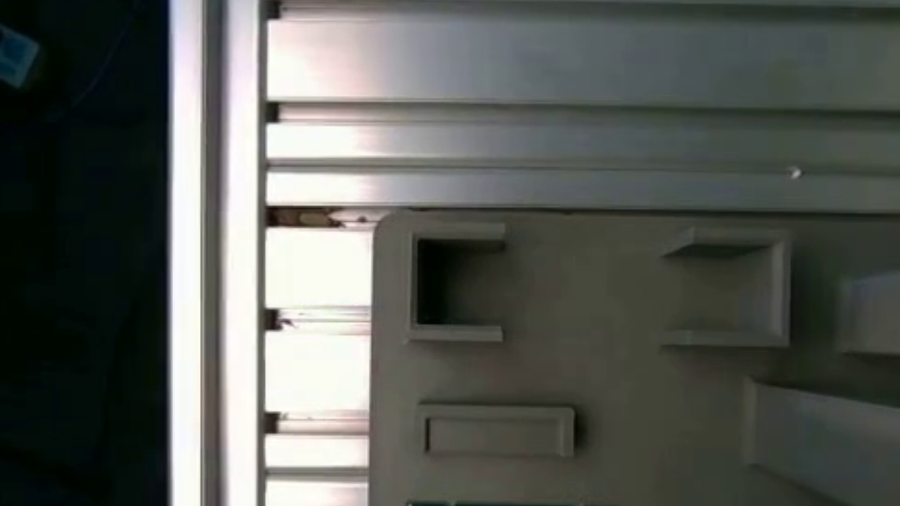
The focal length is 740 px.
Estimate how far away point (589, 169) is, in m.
0.28
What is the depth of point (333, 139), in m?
0.28
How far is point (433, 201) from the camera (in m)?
0.28
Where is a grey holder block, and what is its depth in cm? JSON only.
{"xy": [737, 265], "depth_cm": 27.0}
